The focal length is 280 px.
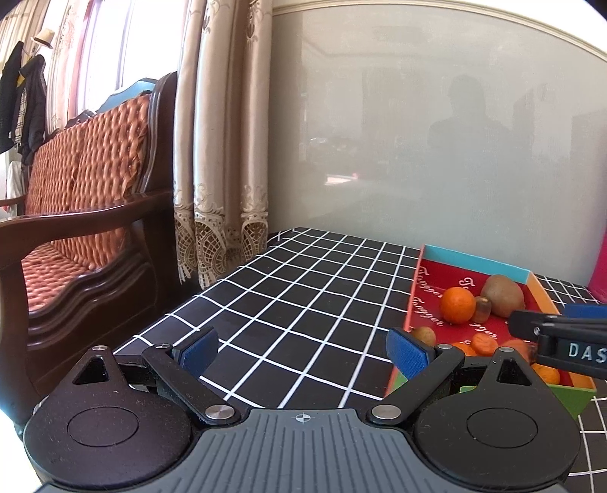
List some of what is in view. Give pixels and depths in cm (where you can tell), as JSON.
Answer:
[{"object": "black-and-white checked cloth", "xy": [288, 303], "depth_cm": 32.2}, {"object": "glass panel", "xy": [436, 133]}, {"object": "tray", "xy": [412, 300]}, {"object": "wooden bench", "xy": [84, 212], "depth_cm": 40.9}]

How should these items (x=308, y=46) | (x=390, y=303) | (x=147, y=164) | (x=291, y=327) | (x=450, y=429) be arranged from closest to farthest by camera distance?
(x=450, y=429)
(x=291, y=327)
(x=390, y=303)
(x=308, y=46)
(x=147, y=164)

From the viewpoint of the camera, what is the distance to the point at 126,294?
0.58 meters

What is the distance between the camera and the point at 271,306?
0.32 meters

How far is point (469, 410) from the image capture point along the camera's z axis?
0.06m

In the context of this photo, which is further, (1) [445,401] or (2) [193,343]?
(2) [193,343]

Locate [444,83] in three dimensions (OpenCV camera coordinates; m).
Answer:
(0.280, -0.355, 0.430)

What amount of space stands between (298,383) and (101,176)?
831 mm

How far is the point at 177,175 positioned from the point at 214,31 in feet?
1.07

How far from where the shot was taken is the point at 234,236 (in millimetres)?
637

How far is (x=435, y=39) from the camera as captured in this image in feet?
1.30

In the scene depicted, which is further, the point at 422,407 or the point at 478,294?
the point at 478,294

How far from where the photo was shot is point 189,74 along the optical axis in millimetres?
462

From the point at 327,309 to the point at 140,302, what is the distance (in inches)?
21.02

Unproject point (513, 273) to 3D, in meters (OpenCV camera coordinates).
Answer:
(0.289, 0.016, 0.310)

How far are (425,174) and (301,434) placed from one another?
56.5 centimetres

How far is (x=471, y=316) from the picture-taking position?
27.5 cm

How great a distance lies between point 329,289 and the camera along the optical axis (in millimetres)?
358
